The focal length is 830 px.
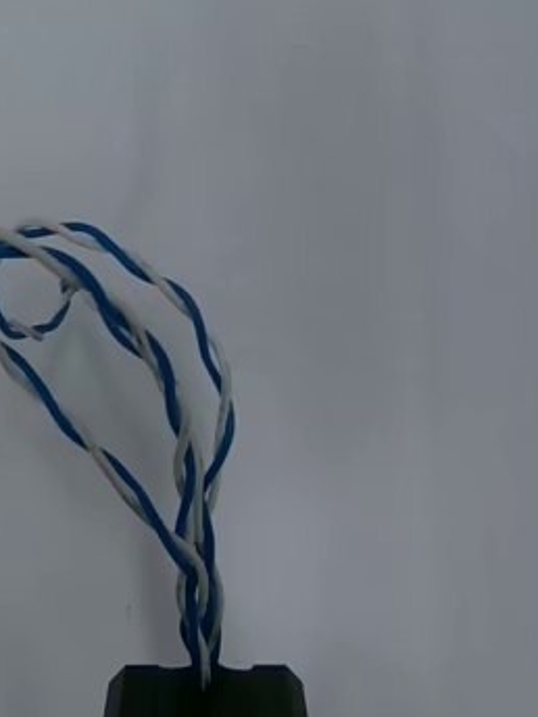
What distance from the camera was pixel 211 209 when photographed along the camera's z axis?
4.71 inches

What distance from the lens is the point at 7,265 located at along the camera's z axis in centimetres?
12.0

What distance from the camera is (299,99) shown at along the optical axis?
0.380 ft

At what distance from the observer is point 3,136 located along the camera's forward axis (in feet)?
0.375

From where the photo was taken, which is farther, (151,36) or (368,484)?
(368,484)

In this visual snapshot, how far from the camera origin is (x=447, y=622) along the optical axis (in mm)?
143

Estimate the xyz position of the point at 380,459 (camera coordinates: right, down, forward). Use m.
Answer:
(0.017, 0.016, 0.133)

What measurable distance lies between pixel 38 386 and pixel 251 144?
0.049 metres

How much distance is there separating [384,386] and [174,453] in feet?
0.113

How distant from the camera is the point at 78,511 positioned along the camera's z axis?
133mm

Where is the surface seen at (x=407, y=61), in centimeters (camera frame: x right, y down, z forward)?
(2.0, -4.2, 11.5)

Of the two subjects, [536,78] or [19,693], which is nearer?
[536,78]

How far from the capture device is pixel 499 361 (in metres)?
0.130

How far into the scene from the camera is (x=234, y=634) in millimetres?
141

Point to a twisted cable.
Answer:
(199,574)

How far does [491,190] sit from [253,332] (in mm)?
41
